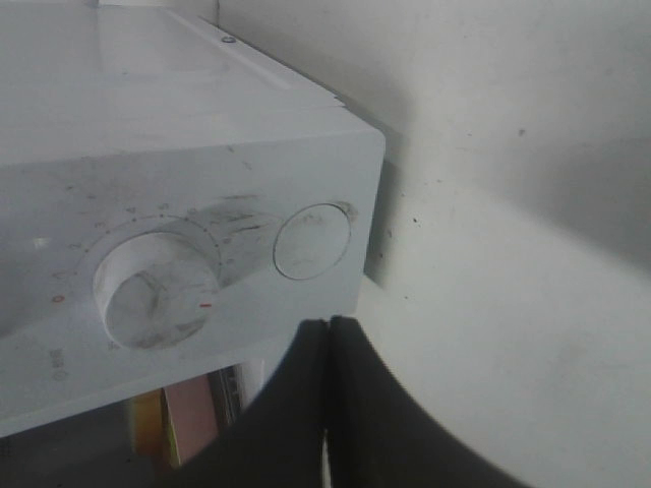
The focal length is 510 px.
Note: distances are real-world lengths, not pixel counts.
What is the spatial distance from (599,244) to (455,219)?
0.059m

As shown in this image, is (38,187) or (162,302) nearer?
(38,187)

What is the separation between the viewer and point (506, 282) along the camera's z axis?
184 millimetres

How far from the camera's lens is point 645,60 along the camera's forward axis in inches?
5.22

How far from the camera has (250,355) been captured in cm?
22.2

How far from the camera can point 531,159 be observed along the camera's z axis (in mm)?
167

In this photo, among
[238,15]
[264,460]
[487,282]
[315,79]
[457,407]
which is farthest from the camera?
[238,15]

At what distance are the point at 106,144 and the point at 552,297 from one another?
14.9 cm

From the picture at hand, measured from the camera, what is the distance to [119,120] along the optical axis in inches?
6.79

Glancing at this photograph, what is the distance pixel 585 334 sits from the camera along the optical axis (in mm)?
160

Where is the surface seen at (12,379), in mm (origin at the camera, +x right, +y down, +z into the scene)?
(-103, 51, 168)

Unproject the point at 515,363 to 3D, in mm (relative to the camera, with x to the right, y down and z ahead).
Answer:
(69, 50, 186)

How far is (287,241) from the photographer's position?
0.655 ft

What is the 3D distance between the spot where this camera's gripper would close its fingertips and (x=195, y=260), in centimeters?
6.4

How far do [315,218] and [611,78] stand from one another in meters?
0.109

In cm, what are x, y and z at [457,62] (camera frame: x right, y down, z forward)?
(4.9, -6.0, 18.8)

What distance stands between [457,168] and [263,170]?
74mm

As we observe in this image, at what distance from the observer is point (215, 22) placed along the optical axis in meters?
0.398

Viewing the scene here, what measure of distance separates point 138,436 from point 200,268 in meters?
0.274

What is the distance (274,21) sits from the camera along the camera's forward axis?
1.025 feet

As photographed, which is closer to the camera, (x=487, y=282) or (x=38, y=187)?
(x=38, y=187)

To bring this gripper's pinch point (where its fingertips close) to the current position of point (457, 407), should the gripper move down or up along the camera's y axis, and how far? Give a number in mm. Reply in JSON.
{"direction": "down", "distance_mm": 46}

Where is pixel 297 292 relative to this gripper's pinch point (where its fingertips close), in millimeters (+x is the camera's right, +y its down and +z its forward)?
(-12, -2, 96)

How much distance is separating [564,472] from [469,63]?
0.478 ft

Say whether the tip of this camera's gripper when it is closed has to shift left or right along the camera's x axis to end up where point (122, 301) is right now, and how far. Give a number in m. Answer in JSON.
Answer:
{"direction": "left", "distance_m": 0.062}

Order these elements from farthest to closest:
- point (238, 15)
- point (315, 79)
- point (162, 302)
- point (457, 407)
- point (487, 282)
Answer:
1. point (238, 15)
2. point (315, 79)
3. point (457, 407)
4. point (487, 282)
5. point (162, 302)

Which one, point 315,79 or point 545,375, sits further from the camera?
point 315,79
